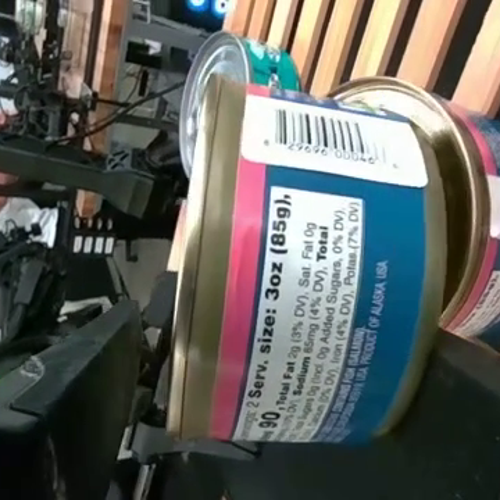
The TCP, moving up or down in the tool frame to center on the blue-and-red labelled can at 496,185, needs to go 31 mm up.
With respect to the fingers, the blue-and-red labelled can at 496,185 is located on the right.
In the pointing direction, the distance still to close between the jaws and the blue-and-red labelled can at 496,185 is 14 mm.
